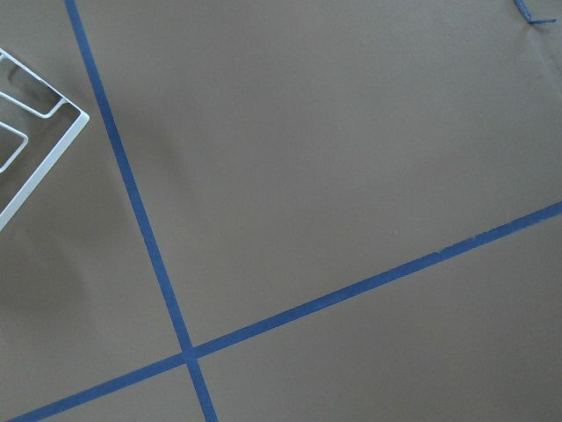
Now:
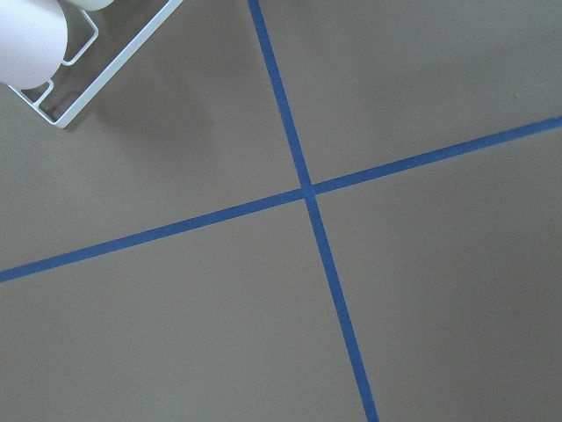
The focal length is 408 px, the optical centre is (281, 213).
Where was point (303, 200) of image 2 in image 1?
[185, 366]
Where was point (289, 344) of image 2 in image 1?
out of view
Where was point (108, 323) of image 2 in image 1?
out of view
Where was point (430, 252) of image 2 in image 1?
[322, 410]
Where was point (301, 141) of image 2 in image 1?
[179, 302]
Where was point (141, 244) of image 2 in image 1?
out of view
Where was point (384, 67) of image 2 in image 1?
[257, 216]
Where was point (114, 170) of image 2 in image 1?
out of view
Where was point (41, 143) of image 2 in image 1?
out of view
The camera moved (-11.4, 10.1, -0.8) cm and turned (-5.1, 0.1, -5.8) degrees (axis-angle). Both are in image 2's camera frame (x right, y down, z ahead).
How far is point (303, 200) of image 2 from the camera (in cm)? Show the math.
In image 1: (185, 366)
Lens distortion: small
Corrected for the turn = (185, 366) rotated by (5.1, -0.1, 5.8) degrees = (174, 316)
Disparity in x = 174 - 303 = -129 px
Pixels from centre = 174 - 281 = -107 px
Depth = (focal length * move right - pixels from centre * move ahead) / disparity = (408 * (-11.4) - (-107) * (-0.8)) / (-129) = (-4651.2 - 85.6) / (-129) = -4736.8 / (-129) = 36.7 cm
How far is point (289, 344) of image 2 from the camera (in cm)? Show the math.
In image 1: out of view, so can't triangulate
Depth ≈ 36.2 cm
